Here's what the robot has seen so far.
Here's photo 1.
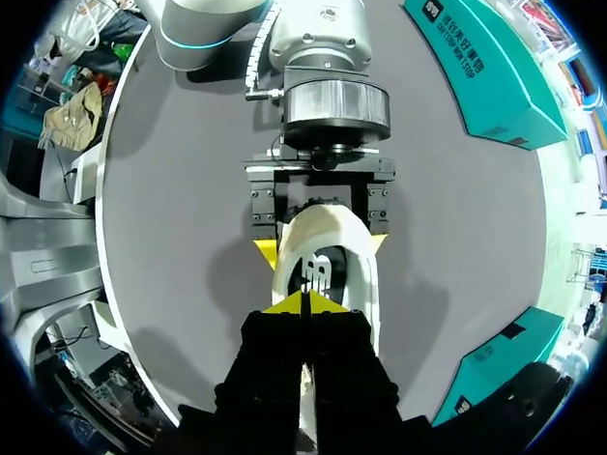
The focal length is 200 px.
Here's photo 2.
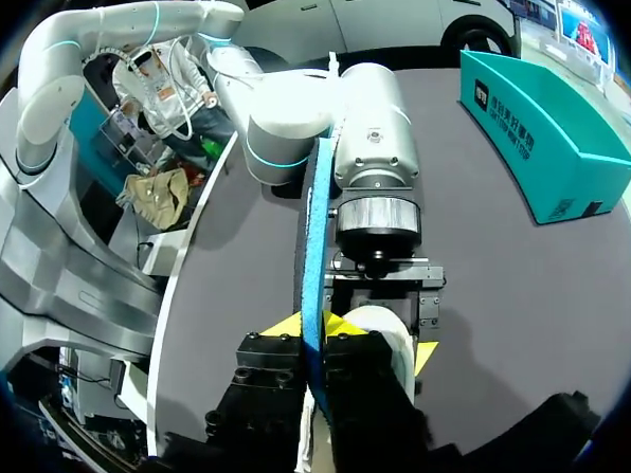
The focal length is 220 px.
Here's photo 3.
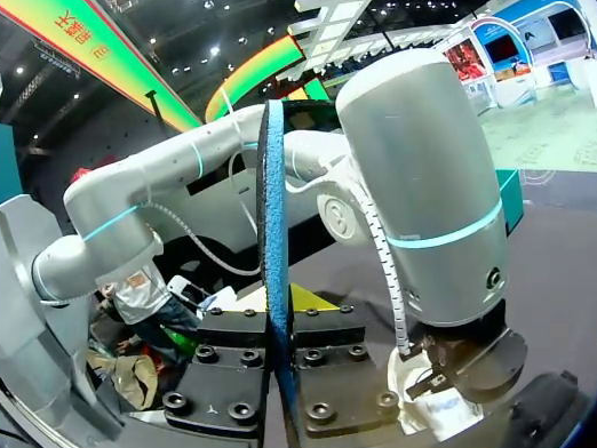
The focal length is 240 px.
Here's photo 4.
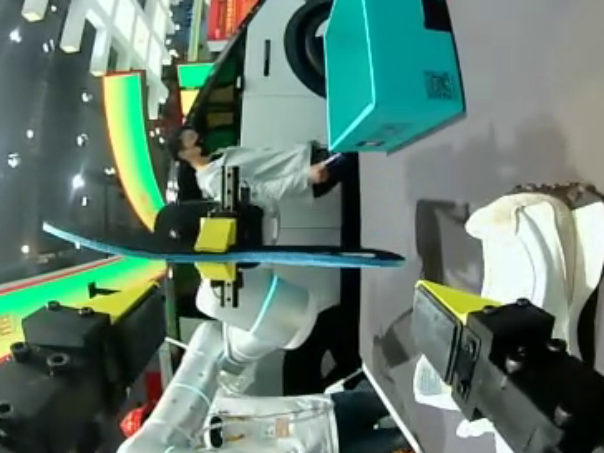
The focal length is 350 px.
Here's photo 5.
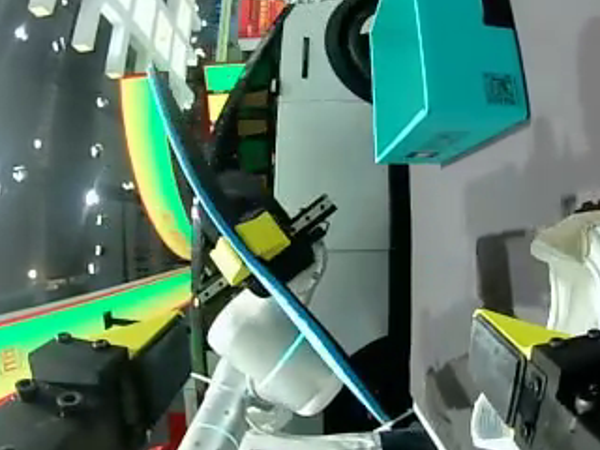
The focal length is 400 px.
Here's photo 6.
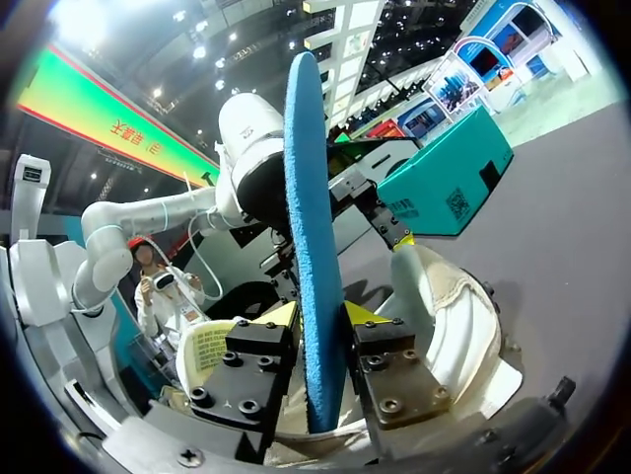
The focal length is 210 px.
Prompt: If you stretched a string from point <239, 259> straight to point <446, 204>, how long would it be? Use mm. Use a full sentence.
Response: The segment joining point <239, 259> and point <446, 204> has a length of 2585 millimetres.

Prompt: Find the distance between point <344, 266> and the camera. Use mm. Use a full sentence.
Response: The distance between the camera and point <344, 266> comes out to 692 millimetres.

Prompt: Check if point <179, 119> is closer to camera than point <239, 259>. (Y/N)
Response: N

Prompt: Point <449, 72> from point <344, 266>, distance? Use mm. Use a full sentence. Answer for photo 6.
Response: The vector from point <449, 72> to point <344, 266> has a length of 7372 millimetres.

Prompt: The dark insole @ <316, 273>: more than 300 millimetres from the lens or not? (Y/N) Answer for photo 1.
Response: N

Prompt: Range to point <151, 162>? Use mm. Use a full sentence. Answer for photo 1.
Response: The distance from the camera to point <151, 162> is 222 millimetres.

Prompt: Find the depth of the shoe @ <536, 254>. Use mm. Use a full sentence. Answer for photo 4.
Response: Along the camera's viewing axis, the shoe @ <536, 254> is 218 millimetres out.

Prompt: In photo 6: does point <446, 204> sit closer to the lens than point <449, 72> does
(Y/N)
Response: Y

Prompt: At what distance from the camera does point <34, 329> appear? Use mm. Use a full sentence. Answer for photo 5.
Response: The estimated depth of point <34, 329> from the camera is 4977 millimetres.

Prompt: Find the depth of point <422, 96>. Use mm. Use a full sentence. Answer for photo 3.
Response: Point <422, 96> appears at a camera distance of 104 millimetres.

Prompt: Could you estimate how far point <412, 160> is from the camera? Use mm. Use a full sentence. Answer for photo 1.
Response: The range from the camera to point <412, 160> is 225 millimetres.

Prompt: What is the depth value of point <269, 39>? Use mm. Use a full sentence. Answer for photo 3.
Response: Point <269, 39> lies at roughly 5631 millimetres from the camera.

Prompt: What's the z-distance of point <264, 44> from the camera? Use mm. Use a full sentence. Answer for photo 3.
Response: Point <264, 44> sits 5726 millimetres from the camera.

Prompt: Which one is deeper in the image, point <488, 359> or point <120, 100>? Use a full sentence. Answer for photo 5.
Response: Between point <120, 100> and point <488, 359>, the object deeper in the scene is point <120, 100>.

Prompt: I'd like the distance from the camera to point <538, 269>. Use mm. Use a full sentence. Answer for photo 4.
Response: The distance between the lens and point <538, 269> is 217 millimetres.

